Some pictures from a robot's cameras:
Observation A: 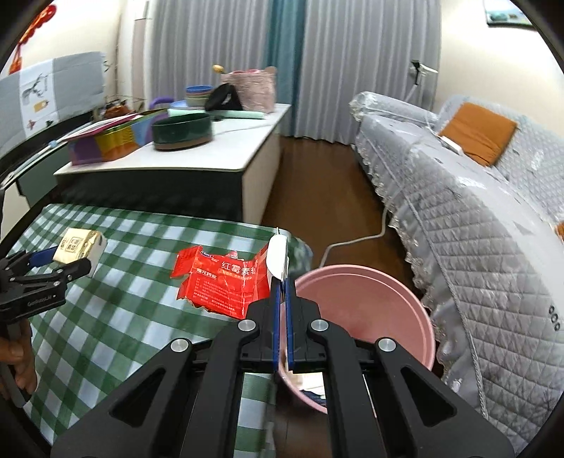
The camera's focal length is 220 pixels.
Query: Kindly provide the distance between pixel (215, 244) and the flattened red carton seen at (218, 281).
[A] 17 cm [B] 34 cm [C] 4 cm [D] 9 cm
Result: A
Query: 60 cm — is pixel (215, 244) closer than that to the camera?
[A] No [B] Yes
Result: B
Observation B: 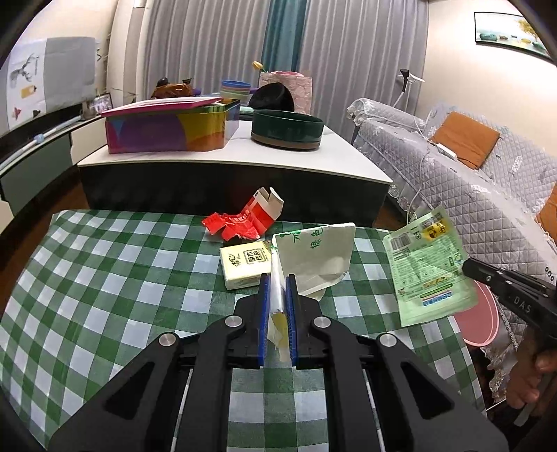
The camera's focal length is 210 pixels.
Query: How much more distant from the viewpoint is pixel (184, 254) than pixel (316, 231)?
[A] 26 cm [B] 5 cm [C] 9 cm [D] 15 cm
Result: C
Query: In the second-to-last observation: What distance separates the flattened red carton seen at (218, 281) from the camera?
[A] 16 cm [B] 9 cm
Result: A
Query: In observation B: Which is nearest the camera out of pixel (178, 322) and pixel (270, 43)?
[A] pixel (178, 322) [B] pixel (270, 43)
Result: A
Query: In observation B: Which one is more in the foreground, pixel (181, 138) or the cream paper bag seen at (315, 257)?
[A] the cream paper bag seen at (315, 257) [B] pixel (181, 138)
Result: A
